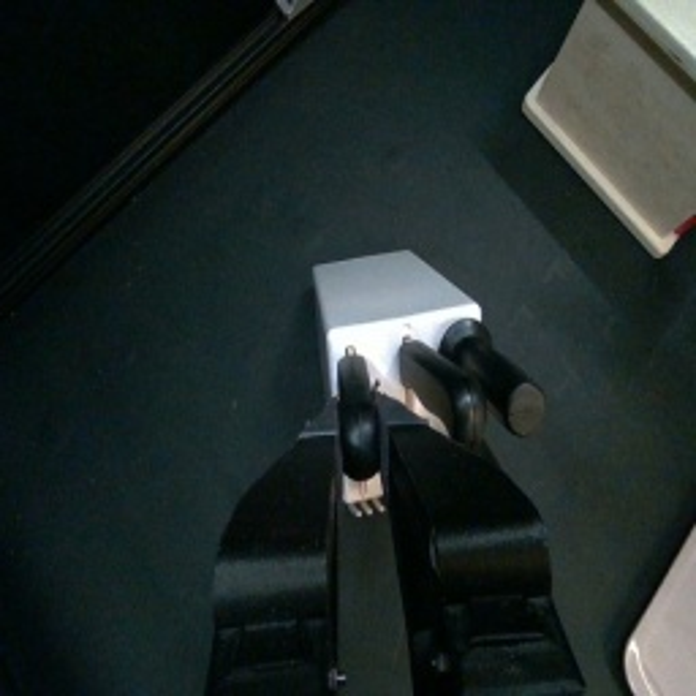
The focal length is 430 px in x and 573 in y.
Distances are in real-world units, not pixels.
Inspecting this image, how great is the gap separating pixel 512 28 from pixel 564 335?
0.20m

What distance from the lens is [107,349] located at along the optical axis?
312 millimetres

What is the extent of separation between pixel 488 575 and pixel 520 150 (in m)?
0.32

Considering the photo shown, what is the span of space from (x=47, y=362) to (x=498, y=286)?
336 millimetres

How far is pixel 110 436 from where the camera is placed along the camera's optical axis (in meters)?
0.30

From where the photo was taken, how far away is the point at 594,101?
0.29 m

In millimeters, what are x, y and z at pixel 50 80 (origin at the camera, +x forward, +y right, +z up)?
(260, -184, 125)

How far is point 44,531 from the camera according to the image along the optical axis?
0.29 m

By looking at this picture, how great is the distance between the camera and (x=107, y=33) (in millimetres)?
266

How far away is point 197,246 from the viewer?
32.5cm

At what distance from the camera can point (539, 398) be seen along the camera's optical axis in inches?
5.16

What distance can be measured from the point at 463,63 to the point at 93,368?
0.34 meters

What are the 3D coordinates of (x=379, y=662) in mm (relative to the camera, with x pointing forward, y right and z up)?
(274, 19, -151)

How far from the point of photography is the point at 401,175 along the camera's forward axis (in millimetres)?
332
